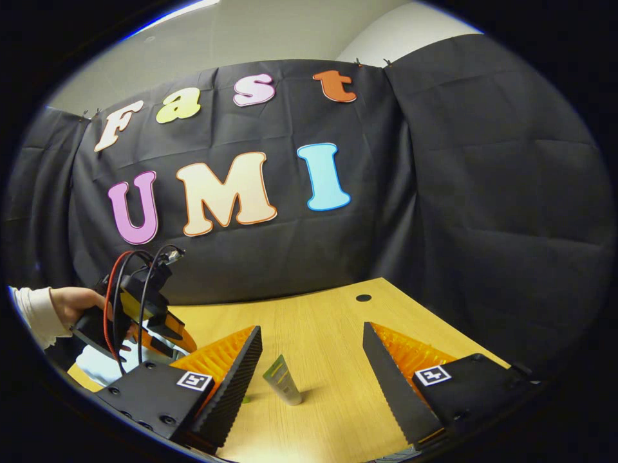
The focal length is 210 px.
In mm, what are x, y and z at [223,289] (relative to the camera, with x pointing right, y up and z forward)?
(-341, -256, 741)

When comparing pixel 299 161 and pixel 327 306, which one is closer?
pixel 327 306

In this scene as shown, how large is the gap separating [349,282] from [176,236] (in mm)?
724

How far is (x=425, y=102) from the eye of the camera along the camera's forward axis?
0.629 metres

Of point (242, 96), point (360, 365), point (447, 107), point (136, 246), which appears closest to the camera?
point (360, 365)

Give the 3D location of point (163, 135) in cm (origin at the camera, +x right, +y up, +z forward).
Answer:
(-62.2, 47.7, 63.2)

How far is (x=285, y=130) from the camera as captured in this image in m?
0.750

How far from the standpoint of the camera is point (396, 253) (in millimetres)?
842

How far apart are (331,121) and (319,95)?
188 mm

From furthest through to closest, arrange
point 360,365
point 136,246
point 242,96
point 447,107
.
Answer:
point 242,96
point 136,246
point 447,107
point 360,365

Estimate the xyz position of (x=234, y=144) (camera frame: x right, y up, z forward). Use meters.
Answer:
(-0.295, 0.396, 0.720)

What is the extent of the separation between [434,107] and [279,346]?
3.702ft

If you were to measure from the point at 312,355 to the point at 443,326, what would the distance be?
0.350 metres

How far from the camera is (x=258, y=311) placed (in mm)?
660

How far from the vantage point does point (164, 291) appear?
2.274 ft

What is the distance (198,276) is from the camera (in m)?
0.716

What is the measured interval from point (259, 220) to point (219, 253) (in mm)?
207

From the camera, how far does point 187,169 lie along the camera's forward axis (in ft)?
2.214

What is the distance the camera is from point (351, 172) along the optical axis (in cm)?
78.1

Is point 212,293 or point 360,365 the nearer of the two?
point 360,365

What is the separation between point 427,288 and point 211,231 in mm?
976

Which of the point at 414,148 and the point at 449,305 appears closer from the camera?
the point at 449,305

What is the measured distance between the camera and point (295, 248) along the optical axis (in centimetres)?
76.6
